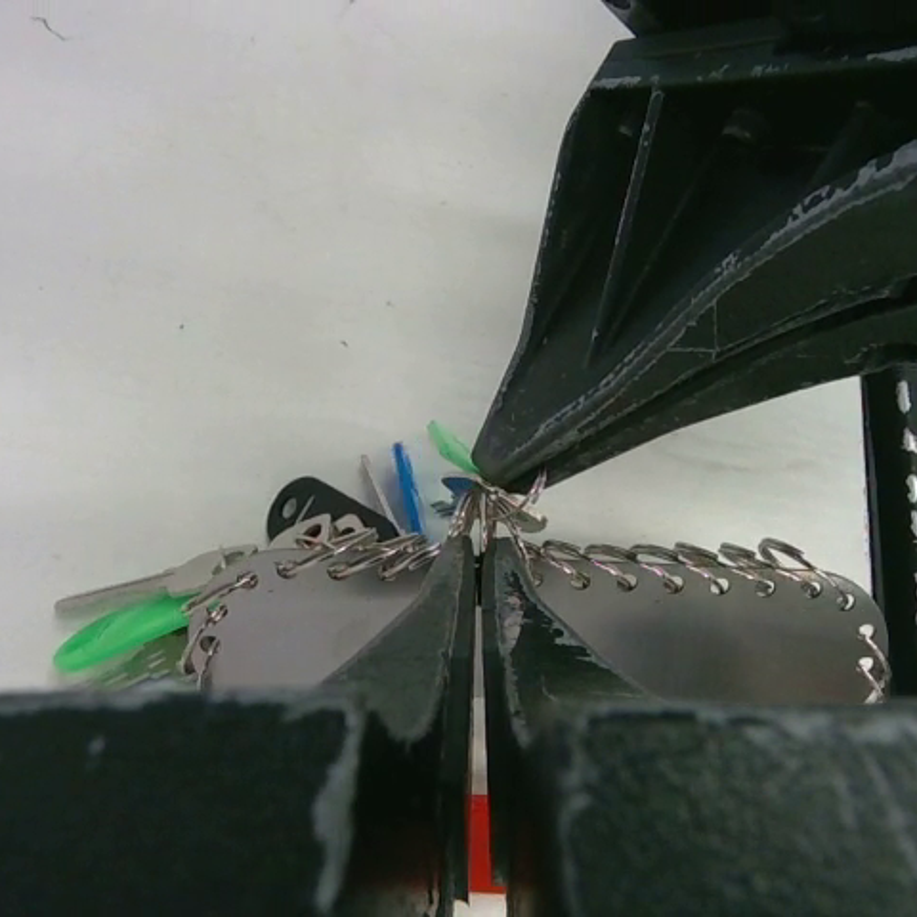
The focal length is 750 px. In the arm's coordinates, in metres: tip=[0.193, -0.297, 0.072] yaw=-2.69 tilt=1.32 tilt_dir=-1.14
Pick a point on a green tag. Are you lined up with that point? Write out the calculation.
Green tag: at (142, 621)
Going straight down, the gripper lands at: (464, 621)
Gap right in the picture ≈ -0.084 m
Gap up in the picture ≈ -0.003 m
Picture right, in the arm's axes = (cos(yaw), sin(yaw)) = (cos(-2.69), sin(-2.69)) = (-0.900, -0.436)
Picture up, in the arm's axes = (-sin(yaw), cos(yaw)) = (0.436, -0.900)
Move = gap right · picture right + gap up · picture up = -0.084 · (-0.900, -0.436) + (-0.003) · (0.436, -0.900) = (0.074, 0.039) m
Target = tip + move = (0.193, -0.297) + (0.074, 0.039) = (0.267, -0.258) m
Distance to move = √(0.074² + 0.039²) = 0.084 m
Lined up (within 0.02 m)? 0.084 ≥ 0.02, so no
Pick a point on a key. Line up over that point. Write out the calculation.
Key: at (188, 577)
Going straight down, the gripper lands at: (464, 621)
Gap right in the picture ≈ -0.074 m
Gap up in the picture ≈ 0.009 m
Picture right, in the arm's axes = (cos(yaw), sin(yaw)) = (cos(-2.69), sin(-2.69)) = (-0.900, -0.436)
Picture up, in the arm's axes = (-sin(yaw), cos(yaw)) = (0.436, -0.900)
Move = gap right · picture right + gap up · picture up = -0.074 · (-0.900, -0.436) + 0.009 · (0.436, -0.900) = (0.071, 0.024) m
Target = tip + move = (0.193, -0.297) + (0.071, 0.024) = (0.264, -0.273) m
Distance to move = √(0.071² + 0.024²) = 0.075 m
Lined up before moving (within 0.02 m)? 0.075 ≥ 0.02, so no
